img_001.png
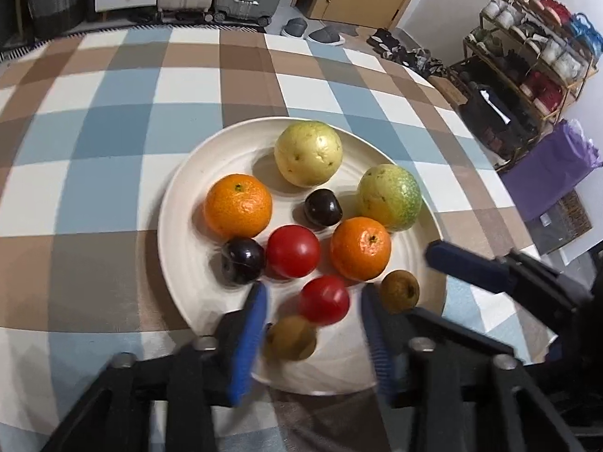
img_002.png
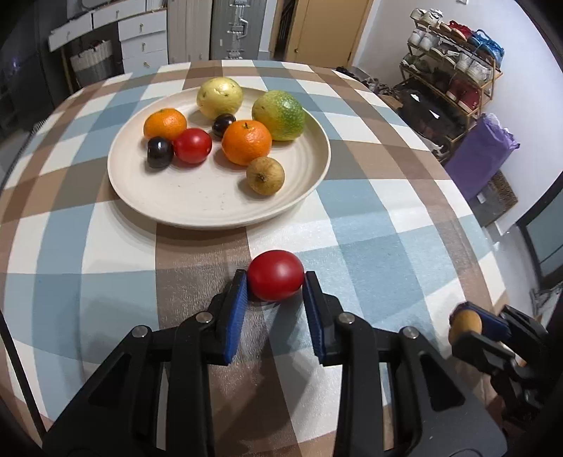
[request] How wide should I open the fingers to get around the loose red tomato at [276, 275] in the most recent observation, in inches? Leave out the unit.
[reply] 1.3
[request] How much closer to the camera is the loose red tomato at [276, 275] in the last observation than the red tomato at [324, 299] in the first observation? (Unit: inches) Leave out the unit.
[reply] 1.3
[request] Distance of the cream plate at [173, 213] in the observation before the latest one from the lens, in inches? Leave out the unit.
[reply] 5.9
